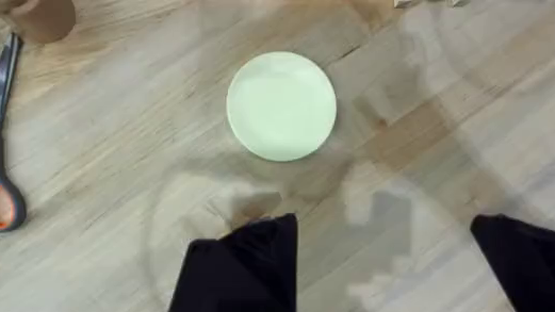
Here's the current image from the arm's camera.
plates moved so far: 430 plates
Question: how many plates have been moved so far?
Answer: 430 plates

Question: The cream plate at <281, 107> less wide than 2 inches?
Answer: no

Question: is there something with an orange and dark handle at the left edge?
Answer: yes, part of one shows at the left edge.

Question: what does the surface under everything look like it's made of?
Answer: it looks like light wood, or a wood-look finish.

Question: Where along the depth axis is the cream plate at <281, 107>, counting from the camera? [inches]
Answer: 16.1 inches

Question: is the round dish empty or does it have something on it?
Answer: it's empty

